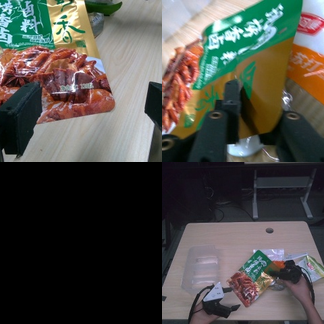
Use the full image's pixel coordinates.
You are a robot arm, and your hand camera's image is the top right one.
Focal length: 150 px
**Question:** How far does the camera sit from the point at (282, 117)? Use cm. Format: JSON
**Answer:** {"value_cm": 7.2}

**Question:** Does the point at (172, 32) lie farther from the camera than the point at (227, 102)? Format: JSON
**Answer:** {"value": true}

**Question:** Do you think the point at (306, 71) or the point at (200, 11) is closer to the camera? Format: JSON
**Answer:** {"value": "point at (306, 71)"}

**Question:** Determine whether the point at (319, 87) is located at a distance greater than 20 cm from the camera. Format: JSON
**Answer:** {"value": false}

**Question:** Say the depth of the point at (310, 94). Use cm. Format: JSON
**Answer:** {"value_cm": 12.3}

**Question:** I'm wondering how far the point at (306, 71) is from the point at (172, 32). Use cm. Format: JSON
**Answer:** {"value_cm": 27.1}

**Question:** Between the point at (319, 87) and the point at (282, 117), what's the distance? Use cm. Format: JSON
**Answer:** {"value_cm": 6.8}

